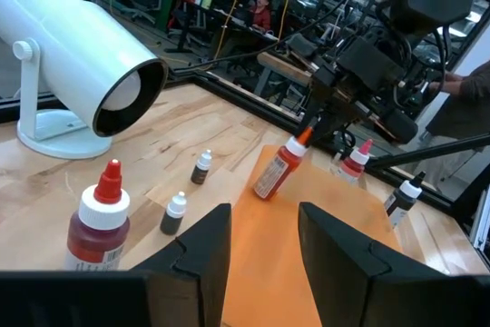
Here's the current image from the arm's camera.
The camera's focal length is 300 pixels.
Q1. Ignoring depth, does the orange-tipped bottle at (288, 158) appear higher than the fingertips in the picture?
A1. Yes.

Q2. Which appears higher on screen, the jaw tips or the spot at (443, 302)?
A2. The jaw tips.

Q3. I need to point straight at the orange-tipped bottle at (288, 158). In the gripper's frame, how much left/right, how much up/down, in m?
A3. 0.052 to the right and 0.068 down

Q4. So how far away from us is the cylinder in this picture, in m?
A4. 0.273

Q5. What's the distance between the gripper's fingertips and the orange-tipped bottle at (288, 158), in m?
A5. 0.288

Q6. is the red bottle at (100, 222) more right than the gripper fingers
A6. No.

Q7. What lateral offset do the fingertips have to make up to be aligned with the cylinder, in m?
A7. 0.138 to the left

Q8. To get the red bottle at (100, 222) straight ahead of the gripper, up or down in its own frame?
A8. down

